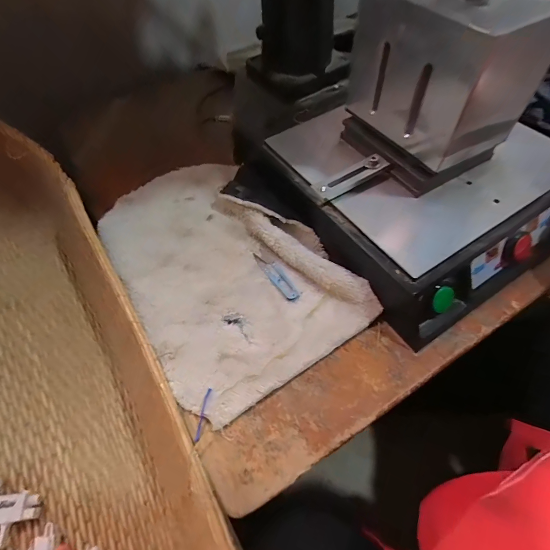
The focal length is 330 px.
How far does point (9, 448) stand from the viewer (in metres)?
0.53

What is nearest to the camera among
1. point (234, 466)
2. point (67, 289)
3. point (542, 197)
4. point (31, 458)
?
point (234, 466)

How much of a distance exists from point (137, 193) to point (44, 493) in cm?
49.8

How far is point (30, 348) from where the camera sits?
595 mm

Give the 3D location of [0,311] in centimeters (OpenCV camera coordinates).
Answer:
(-50.8, 6.8, 61.4)

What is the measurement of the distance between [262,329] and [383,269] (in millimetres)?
175

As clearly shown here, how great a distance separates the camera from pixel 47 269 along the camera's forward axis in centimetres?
64.5

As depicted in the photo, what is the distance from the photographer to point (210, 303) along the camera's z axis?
467mm

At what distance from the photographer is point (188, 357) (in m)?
0.42

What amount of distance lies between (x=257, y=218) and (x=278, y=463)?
1.109 feet

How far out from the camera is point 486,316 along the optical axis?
44.2cm

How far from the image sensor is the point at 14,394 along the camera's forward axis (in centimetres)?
56.2

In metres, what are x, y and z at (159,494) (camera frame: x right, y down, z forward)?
(-0.169, 0.321, 0.486)

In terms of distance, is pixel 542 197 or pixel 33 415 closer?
pixel 542 197

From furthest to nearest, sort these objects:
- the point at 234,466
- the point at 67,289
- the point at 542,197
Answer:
the point at 67,289, the point at 542,197, the point at 234,466

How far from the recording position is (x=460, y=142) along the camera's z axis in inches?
15.19

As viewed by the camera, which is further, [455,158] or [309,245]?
[309,245]

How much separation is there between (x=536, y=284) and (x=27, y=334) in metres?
0.83

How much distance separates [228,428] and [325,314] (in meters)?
0.18

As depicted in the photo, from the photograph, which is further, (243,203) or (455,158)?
(243,203)

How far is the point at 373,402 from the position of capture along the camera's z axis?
39.1 centimetres

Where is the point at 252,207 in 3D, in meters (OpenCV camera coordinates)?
(-0.035, -0.107, 0.526)

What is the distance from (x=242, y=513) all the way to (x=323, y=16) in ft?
2.43
